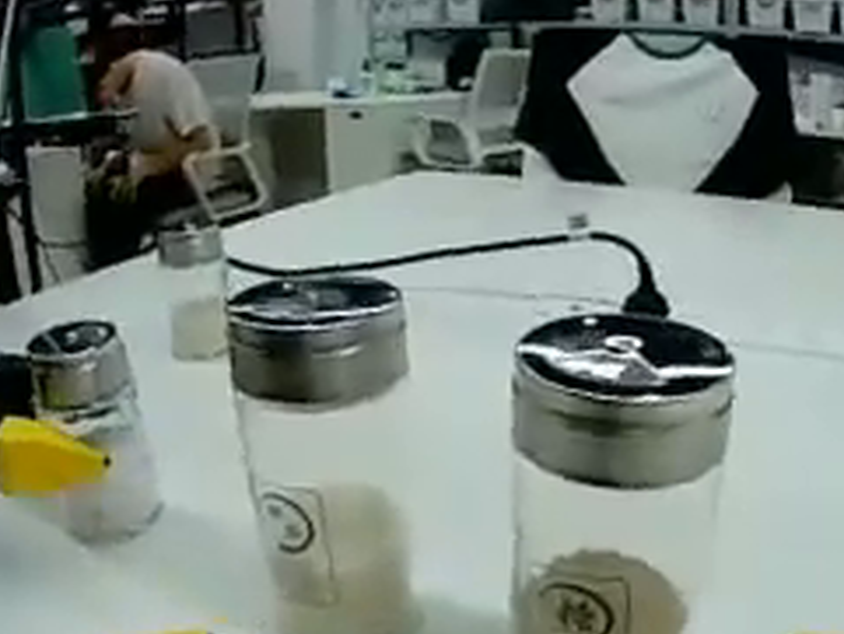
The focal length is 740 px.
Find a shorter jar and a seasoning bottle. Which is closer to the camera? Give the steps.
Shorter jar: pixel (194, 260), depth ≈ 44.9 cm
Seasoning bottle: pixel (621, 394), depth ≈ 15.5 cm
Compare the depths: 15.5 < 44.9
Answer: seasoning bottle
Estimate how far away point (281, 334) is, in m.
0.191
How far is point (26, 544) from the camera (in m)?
0.270
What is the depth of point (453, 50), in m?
5.736
